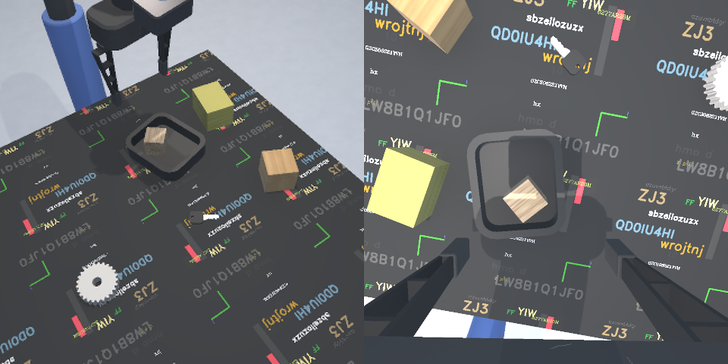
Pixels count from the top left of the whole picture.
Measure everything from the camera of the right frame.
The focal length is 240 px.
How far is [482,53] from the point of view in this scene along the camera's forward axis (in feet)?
0.79

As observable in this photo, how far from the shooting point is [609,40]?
0.25m

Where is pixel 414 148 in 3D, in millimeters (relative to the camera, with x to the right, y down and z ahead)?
(-142, -36, 251)

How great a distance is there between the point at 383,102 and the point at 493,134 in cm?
12.6

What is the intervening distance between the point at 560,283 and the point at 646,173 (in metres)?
0.16

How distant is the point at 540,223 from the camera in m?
0.27

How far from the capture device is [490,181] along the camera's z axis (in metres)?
0.26

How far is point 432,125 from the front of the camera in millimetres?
248

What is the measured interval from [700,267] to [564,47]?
0.945 feet

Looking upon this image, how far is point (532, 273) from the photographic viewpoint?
28.1 cm

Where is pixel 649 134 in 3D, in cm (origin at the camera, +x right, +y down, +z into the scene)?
(10.9, -5.1, 26.4)

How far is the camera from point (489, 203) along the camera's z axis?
26.2 centimetres

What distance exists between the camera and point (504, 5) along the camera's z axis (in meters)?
0.23

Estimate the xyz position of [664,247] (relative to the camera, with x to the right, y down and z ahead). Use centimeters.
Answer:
(13.4, 7.5, 28.6)

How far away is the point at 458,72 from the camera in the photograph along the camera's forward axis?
0.24 m

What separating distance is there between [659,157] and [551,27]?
0.17m
